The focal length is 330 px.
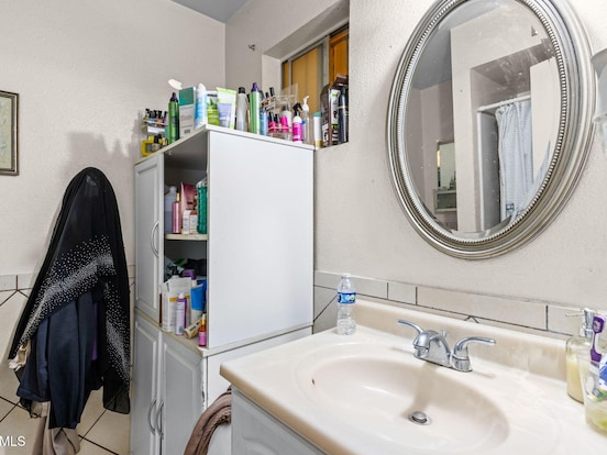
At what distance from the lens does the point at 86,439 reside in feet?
4.77

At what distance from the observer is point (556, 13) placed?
2.38 ft

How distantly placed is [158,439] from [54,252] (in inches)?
32.9

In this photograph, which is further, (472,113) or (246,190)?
(246,190)

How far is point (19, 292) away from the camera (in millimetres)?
1321

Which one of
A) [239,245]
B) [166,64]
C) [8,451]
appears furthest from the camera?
[166,64]

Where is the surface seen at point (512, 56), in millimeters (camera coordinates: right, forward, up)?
(500, 794, 409)

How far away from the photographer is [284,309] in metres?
1.20

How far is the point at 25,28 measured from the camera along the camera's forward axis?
4.39 ft

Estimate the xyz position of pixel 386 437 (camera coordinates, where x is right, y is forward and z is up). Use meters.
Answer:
(0.13, 0.53, -0.34)

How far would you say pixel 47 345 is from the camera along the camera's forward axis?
115 centimetres

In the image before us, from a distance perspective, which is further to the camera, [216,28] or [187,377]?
[216,28]

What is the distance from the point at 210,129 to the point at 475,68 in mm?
754

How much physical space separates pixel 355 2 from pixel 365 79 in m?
0.29

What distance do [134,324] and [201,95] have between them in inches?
44.6

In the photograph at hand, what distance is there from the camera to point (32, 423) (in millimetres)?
1328

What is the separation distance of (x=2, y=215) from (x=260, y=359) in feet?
4.09

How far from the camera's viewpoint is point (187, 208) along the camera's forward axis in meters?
1.27

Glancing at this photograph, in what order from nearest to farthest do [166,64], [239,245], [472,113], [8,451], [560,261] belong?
[560,261]
[472,113]
[239,245]
[8,451]
[166,64]

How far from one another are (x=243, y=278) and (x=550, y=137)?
0.90 m

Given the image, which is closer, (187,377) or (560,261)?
(560,261)

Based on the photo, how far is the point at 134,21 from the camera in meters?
1.60

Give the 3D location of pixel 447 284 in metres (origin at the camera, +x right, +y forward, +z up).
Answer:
(0.40, 0.91, -0.16)
